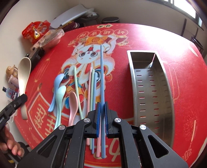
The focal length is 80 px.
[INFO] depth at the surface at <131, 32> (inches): 12.3
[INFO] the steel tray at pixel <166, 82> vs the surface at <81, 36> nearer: steel tray at pixel <166, 82>
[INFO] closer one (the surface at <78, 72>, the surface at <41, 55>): surface at <78, 72>
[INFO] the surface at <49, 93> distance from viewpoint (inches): 10.0
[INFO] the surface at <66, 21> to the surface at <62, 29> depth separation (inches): 5.9
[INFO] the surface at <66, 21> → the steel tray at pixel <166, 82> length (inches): 35.7
